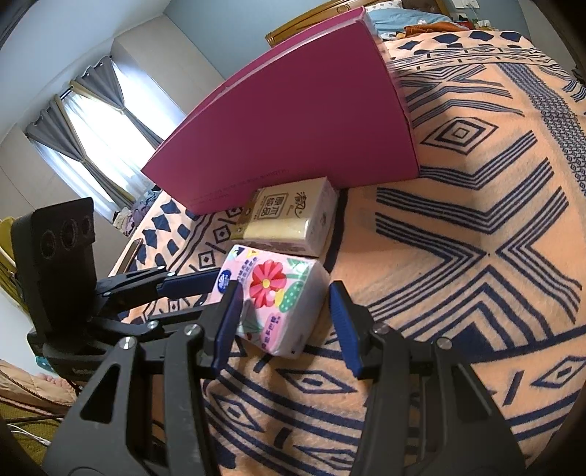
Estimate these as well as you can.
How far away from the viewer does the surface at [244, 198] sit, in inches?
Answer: Approximately 8.6 in.
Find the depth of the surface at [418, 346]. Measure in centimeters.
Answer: It's roughly 6.4 cm from the lens.
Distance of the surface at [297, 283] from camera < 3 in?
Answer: No.
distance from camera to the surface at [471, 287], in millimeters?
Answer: That's 76 mm.
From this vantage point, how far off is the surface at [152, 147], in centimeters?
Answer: Around 210.8 cm.
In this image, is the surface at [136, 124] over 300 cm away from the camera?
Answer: No.
